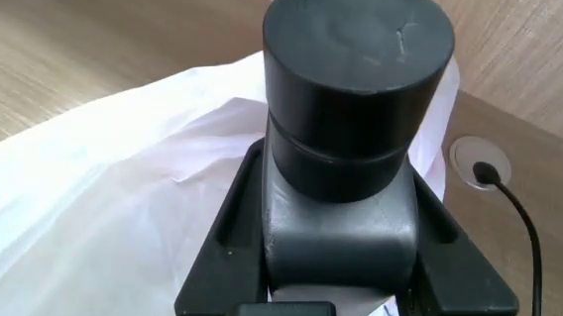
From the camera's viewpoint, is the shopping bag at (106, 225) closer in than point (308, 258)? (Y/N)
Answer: N
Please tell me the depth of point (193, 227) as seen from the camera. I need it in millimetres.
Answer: About 254 millimetres
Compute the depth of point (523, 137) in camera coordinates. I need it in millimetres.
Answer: About 338 millimetres
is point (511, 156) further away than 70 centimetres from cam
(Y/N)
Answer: N
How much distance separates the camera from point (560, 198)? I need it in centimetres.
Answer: About 31.4 centimetres
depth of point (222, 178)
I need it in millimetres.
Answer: About 263 millimetres
